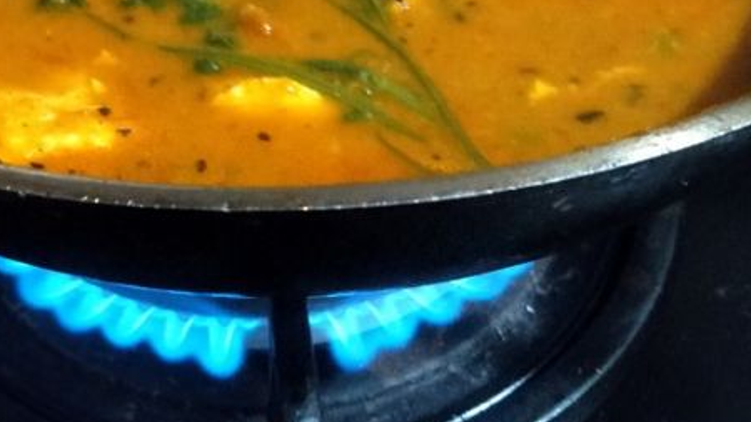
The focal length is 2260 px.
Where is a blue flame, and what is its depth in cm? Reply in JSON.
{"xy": [244, 316], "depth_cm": 49.4}
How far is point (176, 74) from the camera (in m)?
0.487
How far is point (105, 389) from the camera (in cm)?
49.4
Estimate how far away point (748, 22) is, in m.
0.499
